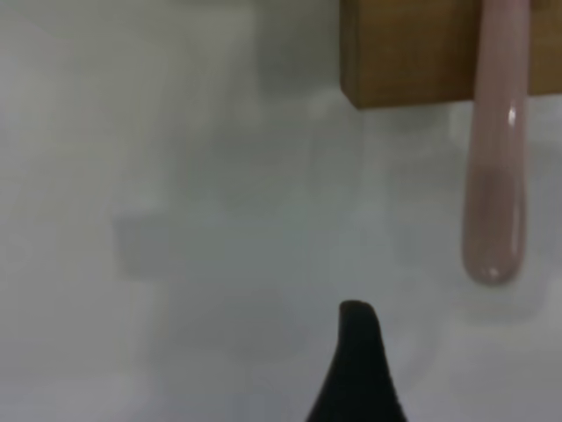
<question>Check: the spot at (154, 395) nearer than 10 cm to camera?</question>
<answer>nope</answer>
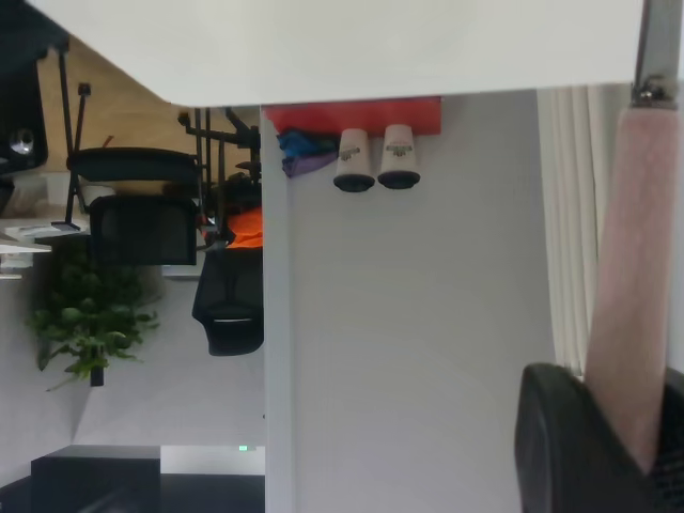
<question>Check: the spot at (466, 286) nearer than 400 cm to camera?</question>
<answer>yep</answer>
